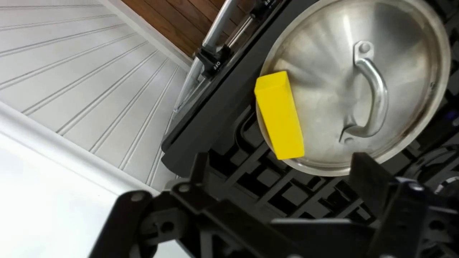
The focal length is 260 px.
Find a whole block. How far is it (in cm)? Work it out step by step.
Pixel: (280, 116)
Endpoints: (268, 75), (289, 158)
Span in pixels = sqrt((289 - 268)**2 + (158 - 75)**2) = 86 px
True span ~ 8.3 cm
Depth = focal length * true span / span in pixels = 260 * 8.3 / 86 = 25.1 cm
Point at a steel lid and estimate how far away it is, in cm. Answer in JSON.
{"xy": [323, 96], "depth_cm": 25.6}
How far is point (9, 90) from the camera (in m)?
0.33
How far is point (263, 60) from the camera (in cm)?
24.6
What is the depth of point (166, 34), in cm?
111.2
